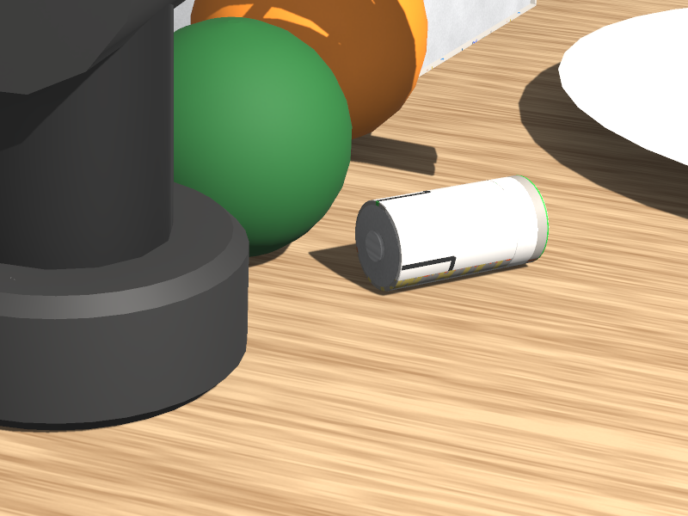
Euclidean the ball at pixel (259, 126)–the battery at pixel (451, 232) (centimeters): 6.2
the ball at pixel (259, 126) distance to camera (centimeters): 48.7
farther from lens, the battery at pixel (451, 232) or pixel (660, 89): pixel (660, 89)
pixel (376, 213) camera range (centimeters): 50.3
